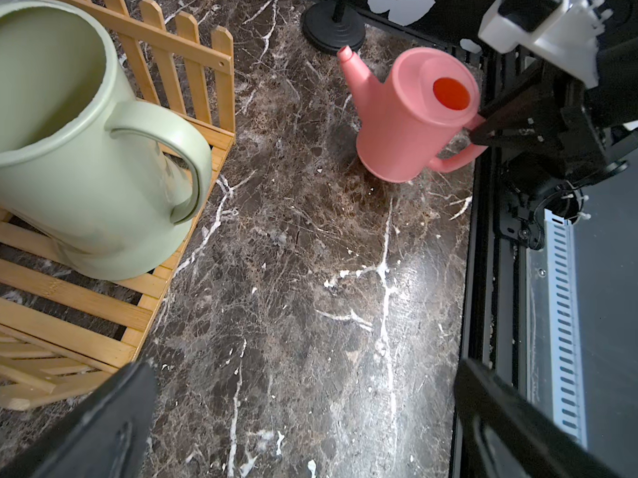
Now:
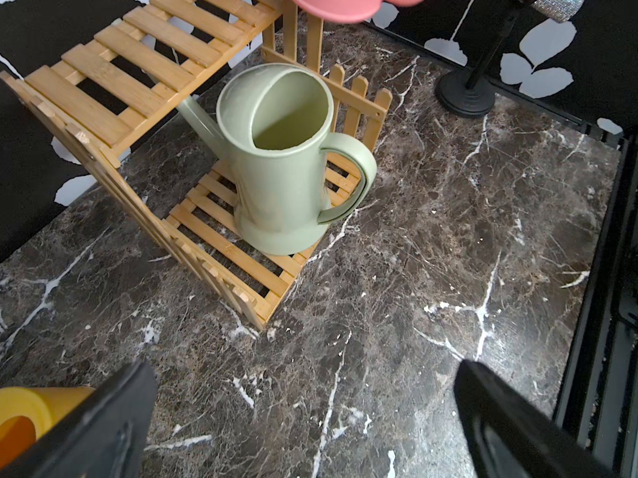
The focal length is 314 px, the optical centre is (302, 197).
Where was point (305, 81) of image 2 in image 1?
[65, 24]
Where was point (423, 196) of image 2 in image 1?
[305, 155]
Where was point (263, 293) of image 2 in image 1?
[118, 334]
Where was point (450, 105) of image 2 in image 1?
[320, 43]
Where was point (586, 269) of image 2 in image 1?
[469, 195]
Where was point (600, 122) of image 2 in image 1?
[463, 43]
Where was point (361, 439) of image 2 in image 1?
[276, 463]
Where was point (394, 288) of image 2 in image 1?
[288, 272]
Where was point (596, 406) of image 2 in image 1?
[493, 327]
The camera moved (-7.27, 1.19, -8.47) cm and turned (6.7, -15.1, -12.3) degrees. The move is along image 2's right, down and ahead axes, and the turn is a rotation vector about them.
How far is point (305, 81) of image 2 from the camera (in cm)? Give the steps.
Same point in image 1: (65, 24)
Lens distortion: small, but non-square pixels can throw off triangulation
Depth ≈ 32.5 cm
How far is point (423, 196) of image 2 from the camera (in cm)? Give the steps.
Same point in image 1: (305, 155)
Lens distortion: small
With the camera's turn undone = (305, 155) rotated by (-6.7, 15.1, 12.3) degrees = (394, 202)
Shift in x = 394 - 423 = -29 px
Pixels from centre = 394 - 302 = 92 px
Depth = (focal length · move right - pixels from centre · move ahead) / shift = (314 · (-7.27) - 92 · (-8.47)) / (-29) = (-2282.78 - (-779.24)) / (-29) = -1503.54 / (-29) = 51.8 cm
